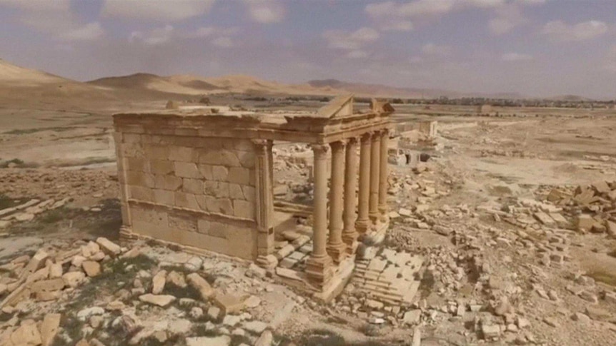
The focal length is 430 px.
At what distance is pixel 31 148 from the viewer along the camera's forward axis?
3262 centimetres

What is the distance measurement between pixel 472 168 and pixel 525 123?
4044 centimetres

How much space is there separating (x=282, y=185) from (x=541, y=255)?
33.9 ft

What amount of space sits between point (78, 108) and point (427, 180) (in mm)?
67356

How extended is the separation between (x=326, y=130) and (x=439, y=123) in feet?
182

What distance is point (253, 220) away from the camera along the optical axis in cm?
1134

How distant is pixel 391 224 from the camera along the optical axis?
1538cm

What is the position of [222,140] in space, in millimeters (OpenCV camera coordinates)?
(-2240, -862, 11328)

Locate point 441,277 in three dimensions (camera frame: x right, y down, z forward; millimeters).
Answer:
(3600, 2818, 11664)

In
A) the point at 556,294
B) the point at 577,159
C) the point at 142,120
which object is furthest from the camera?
the point at 577,159

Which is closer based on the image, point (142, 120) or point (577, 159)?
point (142, 120)

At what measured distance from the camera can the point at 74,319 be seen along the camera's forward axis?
29.8 ft

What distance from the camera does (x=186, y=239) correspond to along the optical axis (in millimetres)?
12500

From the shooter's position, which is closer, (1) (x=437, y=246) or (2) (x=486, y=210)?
(1) (x=437, y=246)

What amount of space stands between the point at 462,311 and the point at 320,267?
11.1 ft

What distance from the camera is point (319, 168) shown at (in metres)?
10.2

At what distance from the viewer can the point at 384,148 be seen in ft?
46.8

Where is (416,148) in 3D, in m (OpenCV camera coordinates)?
(8.48, -1.90, 33.81)

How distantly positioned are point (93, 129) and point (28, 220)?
1199 inches

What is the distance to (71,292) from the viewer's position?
33.9 feet

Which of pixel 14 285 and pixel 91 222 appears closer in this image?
pixel 14 285

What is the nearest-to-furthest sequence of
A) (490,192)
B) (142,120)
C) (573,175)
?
(142,120) < (490,192) < (573,175)

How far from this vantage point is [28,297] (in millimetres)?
10164
